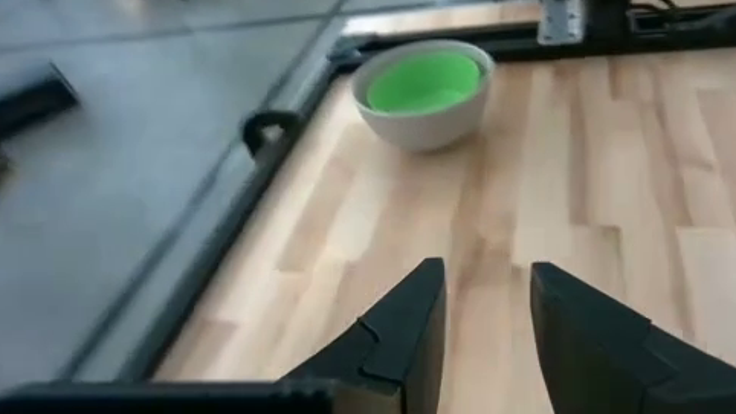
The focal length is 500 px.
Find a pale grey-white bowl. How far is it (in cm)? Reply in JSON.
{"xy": [429, 130], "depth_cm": 48.0}
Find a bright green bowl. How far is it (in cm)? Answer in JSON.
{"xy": [432, 80], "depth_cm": 56.8}
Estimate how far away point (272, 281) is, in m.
0.45
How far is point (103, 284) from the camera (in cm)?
183.3
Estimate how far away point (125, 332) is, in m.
1.64
